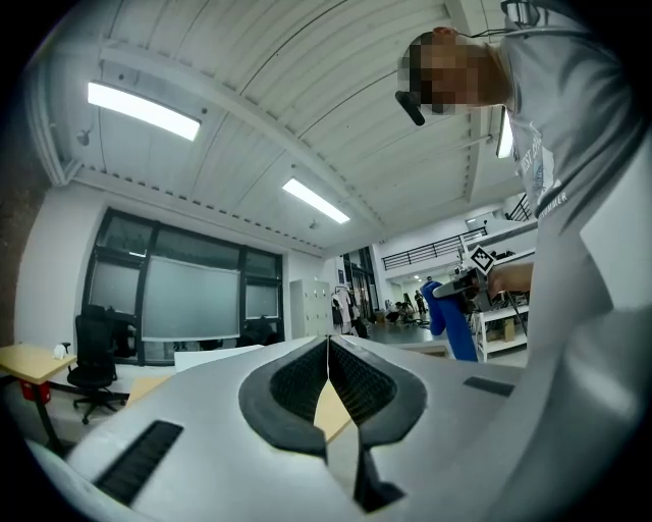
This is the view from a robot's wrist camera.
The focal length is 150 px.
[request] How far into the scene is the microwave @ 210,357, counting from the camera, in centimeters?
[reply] It's about 49.8 centimeters away.
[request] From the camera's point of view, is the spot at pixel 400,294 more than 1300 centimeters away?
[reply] no
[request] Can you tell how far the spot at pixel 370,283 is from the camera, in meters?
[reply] It's roughly 7.084 meters from the lens.
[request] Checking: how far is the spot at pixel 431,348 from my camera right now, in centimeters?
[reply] 238.3 centimeters or so.
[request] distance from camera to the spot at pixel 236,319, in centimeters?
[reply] It's about 253.5 centimeters away.
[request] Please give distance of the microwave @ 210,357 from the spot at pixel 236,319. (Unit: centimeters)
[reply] 245.7 centimeters or so.
